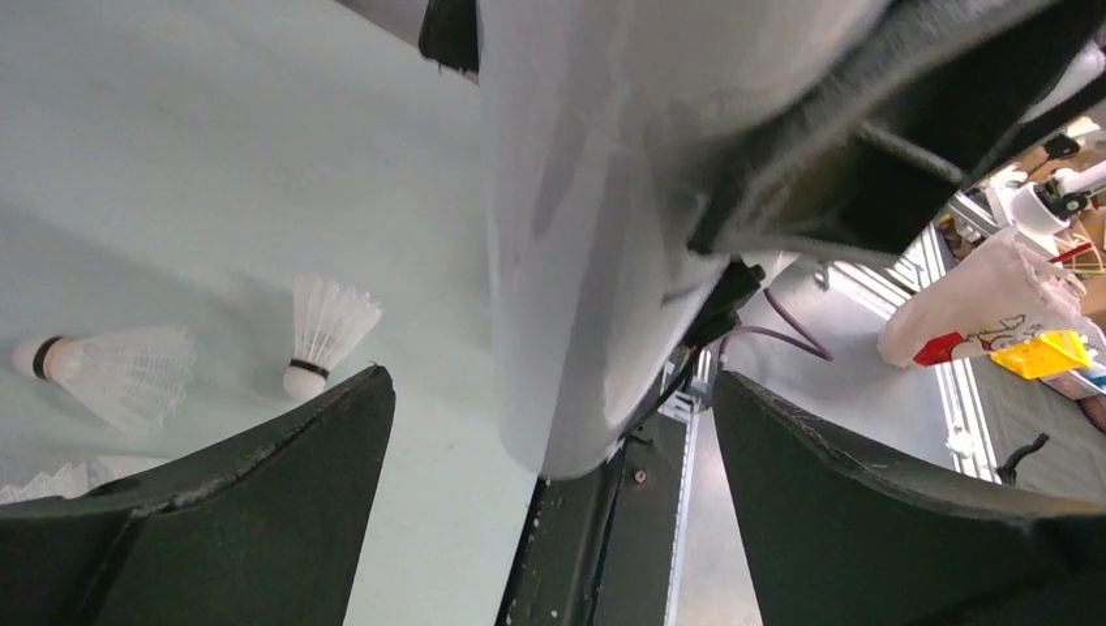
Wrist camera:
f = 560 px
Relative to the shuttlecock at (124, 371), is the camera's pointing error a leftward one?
no
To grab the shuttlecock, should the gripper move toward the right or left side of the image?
left
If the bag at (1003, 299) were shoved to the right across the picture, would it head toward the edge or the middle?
the edge
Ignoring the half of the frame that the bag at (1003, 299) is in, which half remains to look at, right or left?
left
